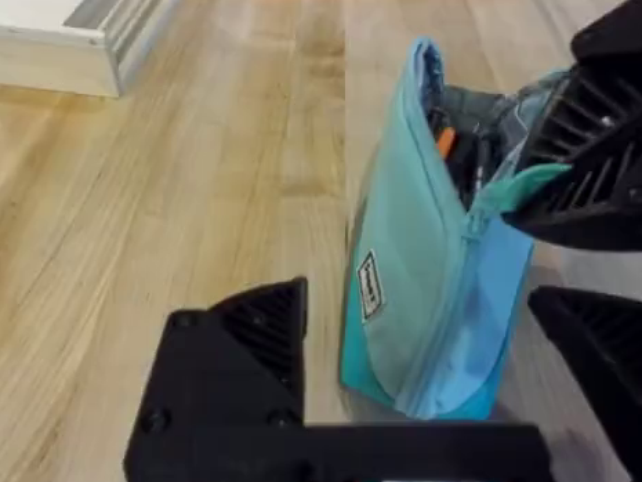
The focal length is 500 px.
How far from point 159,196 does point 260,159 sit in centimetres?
7.7

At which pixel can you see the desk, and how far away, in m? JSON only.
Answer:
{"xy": [151, 202], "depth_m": 0.335}

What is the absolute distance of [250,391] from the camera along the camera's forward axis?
0.140 meters

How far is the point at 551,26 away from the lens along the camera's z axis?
53.4cm

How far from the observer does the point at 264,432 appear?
0.121 m

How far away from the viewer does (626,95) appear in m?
0.169

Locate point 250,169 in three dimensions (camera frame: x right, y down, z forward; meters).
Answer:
(-0.051, -0.052, 0.362)

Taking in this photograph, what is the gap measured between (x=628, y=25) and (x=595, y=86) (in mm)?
20

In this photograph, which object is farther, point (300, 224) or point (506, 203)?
point (300, 224)

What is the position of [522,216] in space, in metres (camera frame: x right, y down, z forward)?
(0.074, -0.009, 0.186)

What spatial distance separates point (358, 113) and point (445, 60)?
126mm

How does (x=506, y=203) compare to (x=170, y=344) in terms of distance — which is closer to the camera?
(x=170, y=344)

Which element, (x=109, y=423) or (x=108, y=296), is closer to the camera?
(x=109, y=423)

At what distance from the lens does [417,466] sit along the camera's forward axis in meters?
0.110

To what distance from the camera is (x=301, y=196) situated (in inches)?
13.73

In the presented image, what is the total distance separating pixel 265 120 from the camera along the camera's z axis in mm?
399

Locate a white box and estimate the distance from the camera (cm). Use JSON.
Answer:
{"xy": [55, 36], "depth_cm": 36.7}

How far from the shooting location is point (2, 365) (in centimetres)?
25.6

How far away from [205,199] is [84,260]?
0.277 ft
